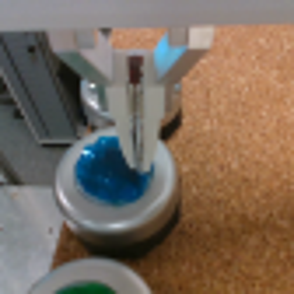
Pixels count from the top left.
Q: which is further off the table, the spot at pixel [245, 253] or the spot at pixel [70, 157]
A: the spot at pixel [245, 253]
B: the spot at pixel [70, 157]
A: B
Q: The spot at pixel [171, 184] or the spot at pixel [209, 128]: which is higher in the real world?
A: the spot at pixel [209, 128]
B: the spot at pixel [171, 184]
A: B
